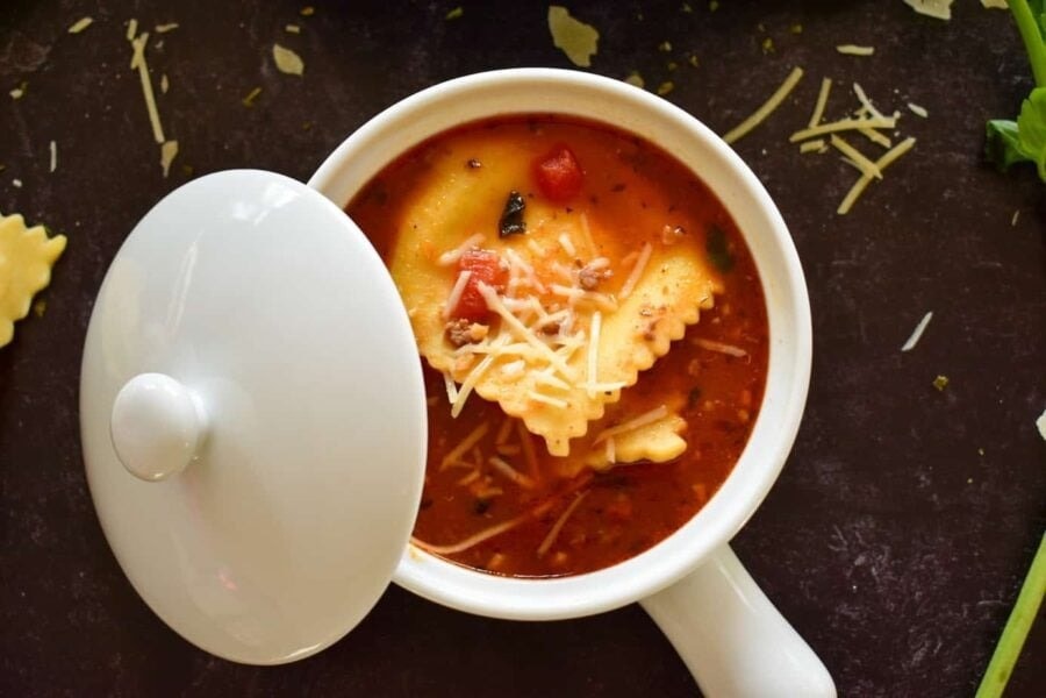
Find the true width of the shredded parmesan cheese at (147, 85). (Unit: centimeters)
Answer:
About 0.3 centimeters.
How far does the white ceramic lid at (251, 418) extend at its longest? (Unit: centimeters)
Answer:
About 11.5 centimeters.
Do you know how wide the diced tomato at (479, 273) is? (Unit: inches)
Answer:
About 0.5 inches.
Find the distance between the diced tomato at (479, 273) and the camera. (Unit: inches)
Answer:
About 19.3 inches.
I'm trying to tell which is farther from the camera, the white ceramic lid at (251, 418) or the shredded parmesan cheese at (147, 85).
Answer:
The shredded parmesan cheese.
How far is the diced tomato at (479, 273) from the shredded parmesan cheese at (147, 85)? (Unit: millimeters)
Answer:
About 124 millimeters.
